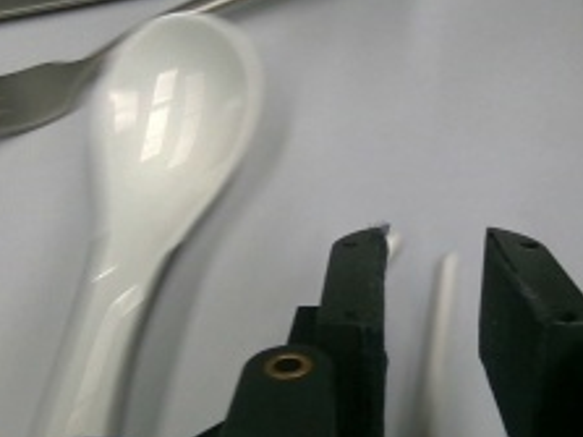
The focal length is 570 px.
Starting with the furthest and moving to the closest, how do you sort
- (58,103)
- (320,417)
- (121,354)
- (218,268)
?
(58,103)
(218,268)
(121,354)
(320,417)

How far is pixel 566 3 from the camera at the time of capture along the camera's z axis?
0.626 ft

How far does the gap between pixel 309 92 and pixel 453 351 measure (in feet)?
0.299

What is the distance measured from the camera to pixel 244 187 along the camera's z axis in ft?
0.532

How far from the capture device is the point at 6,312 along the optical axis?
0.490 feet

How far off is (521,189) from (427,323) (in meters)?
0.050

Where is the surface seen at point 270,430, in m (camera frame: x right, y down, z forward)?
(-0.002, 0.022, 0.059)

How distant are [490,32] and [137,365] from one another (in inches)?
5.89

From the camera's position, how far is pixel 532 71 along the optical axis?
176 mm

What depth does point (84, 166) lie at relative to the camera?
17.1cm

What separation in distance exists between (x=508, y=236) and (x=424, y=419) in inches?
2.12

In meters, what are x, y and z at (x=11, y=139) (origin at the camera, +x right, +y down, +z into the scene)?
(-0.078, -0.022, 0.178)

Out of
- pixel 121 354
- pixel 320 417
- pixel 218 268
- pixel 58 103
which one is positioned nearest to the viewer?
pixel 320 417

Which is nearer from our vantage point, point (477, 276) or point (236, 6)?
point (477, 276)

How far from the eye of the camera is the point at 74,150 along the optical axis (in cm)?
17.4

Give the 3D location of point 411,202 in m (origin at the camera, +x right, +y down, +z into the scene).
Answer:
(0.034, -0.004, 0.155)

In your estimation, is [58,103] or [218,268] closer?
[218,268]

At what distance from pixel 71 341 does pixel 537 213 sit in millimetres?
120

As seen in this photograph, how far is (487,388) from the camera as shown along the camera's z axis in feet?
0.414

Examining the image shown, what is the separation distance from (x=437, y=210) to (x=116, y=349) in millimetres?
86

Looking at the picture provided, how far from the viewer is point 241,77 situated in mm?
159

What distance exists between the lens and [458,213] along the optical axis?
0.152m

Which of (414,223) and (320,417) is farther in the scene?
(414,223)
